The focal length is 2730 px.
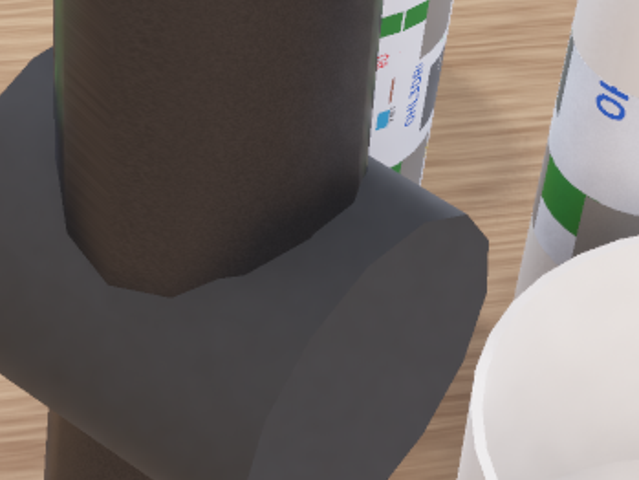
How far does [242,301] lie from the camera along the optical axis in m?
0.592

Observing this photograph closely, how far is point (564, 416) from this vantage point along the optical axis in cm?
81.1

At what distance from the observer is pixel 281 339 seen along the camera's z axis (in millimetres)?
587

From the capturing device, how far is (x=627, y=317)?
0.795 meters

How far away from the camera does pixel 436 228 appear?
0.610 metres

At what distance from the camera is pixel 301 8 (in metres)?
0.544

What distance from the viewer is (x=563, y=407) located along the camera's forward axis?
2.648 ft

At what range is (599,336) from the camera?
0.795 meters
